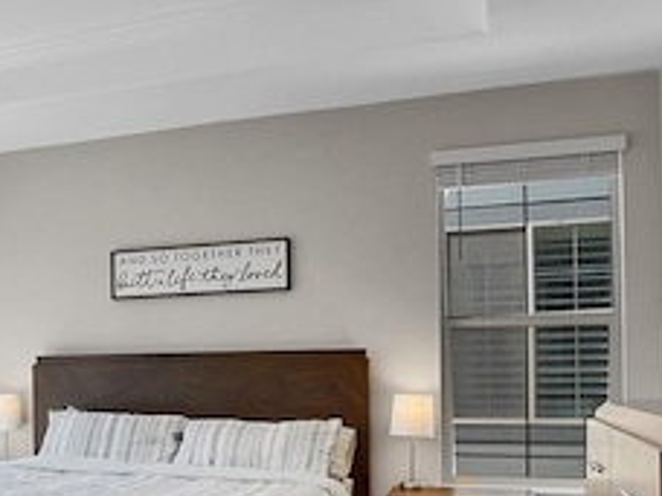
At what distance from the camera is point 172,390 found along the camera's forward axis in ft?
16.1

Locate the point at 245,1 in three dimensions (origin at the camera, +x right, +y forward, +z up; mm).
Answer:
(-416, 4292, 1098)

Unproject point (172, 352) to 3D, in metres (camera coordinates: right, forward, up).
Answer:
(-0.89, 5.03, -0.59)

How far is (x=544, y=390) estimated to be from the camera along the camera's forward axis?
4801mm

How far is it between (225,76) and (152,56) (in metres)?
0.37

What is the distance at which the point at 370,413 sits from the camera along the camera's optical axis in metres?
4.76

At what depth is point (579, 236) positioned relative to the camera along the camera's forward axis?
4.87 m

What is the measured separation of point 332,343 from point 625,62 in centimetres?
184

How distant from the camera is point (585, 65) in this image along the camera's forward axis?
4.70 metres

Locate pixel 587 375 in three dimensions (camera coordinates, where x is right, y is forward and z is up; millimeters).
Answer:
(1207, 4779, -650)

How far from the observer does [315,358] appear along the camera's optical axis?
15.7 ft

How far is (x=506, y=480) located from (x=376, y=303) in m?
1.10

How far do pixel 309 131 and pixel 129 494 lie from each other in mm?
2327

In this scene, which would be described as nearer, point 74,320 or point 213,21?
point 213,21

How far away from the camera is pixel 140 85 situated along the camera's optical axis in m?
4.44

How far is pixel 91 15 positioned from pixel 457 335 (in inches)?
94.8

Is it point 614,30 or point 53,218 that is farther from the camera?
point 53,218

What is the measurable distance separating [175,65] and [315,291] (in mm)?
1400

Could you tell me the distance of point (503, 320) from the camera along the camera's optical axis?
4.84m

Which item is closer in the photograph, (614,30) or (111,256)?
(614,30)

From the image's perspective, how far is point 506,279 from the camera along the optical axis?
4.89 metres
